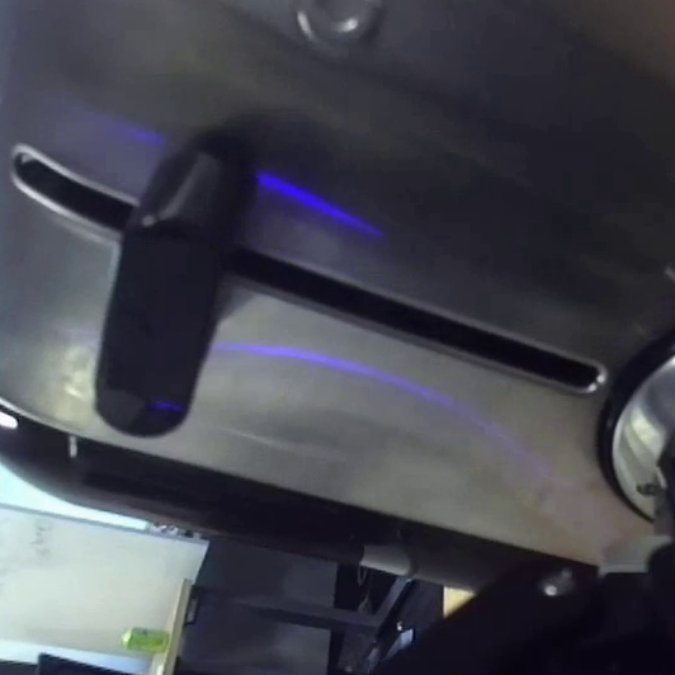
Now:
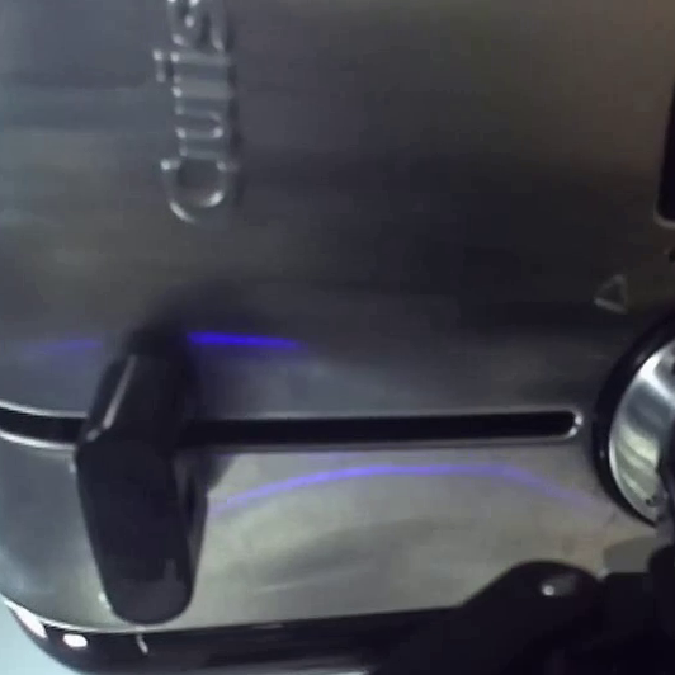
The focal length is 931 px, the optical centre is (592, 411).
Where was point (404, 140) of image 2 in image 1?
[584, 0]
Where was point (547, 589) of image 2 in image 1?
on the gripper
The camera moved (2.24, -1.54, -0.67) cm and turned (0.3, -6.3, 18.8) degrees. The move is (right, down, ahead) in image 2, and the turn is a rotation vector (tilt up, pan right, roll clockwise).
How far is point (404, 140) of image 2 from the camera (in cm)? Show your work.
Match in image 1: (584, 0)
Lens distortion: small
Corrected for the turn = (584, 0) rotated by (-0.3, 6.3, -18.8) degrees = (554, 15)
Disparity in x = 554 - 404 = 150 px
Pixels from centre = 554 - 592 = -38 px
Depth = (focal length · move right - pixels from centre · move ahead) / disparity = (931 · 2.24 - (-38) · (-0.67)) / 150 = (2085.44 - 25.46) / 150 = 2059.98 / 150 = 13.7 cm
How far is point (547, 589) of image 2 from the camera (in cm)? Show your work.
Match in image 1: it moves with the camera, so can't triangulate
Depth ≈ 11.8 cm
